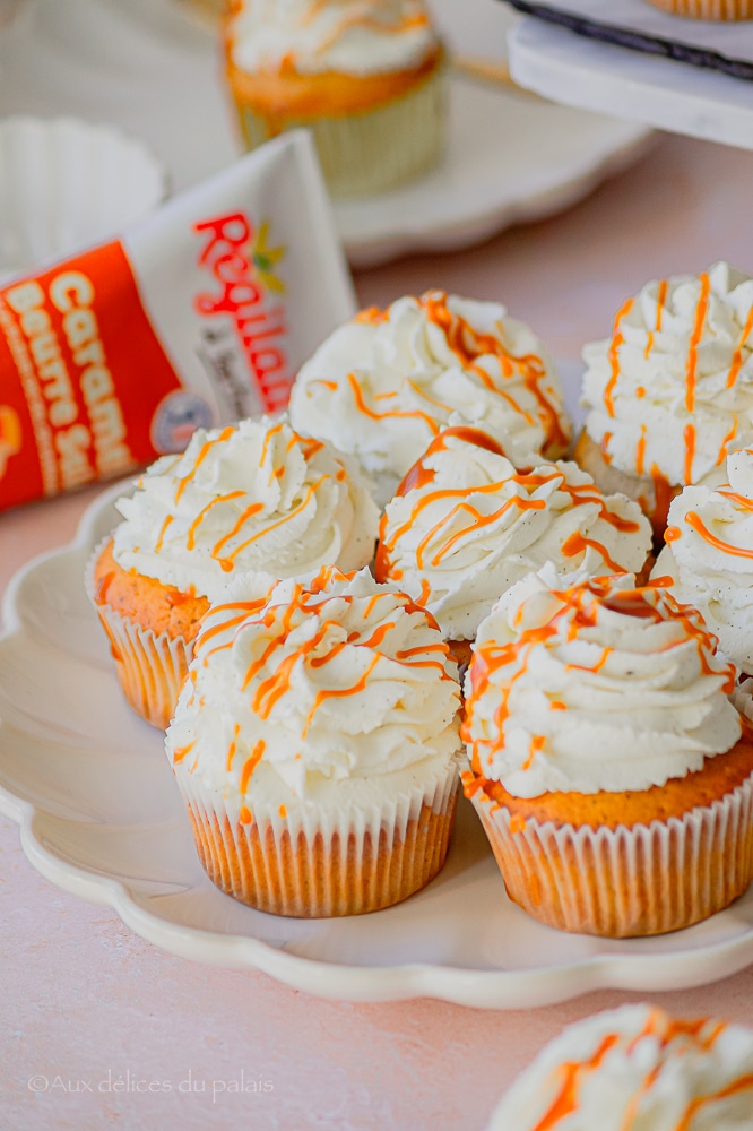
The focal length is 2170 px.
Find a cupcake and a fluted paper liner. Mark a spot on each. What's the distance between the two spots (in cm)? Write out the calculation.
Cupcake: pixel (319, 747), depth ≈ 50.6 cm
Fluted paper liner: pixel (325, 847), depth ≈ 51.8 cm
Difference across the image ≈ 2.5 cm
Depth difference = 51.8 - 50.6 = 1.2 cm
Straight-line distance = sqrt(difference across the image^2 + depth difference^2) = sqrt(2.5^2 + 1.2^2) = 2.8 cm
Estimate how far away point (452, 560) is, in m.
0.56
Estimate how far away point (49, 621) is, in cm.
64.0
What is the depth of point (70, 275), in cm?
70.0
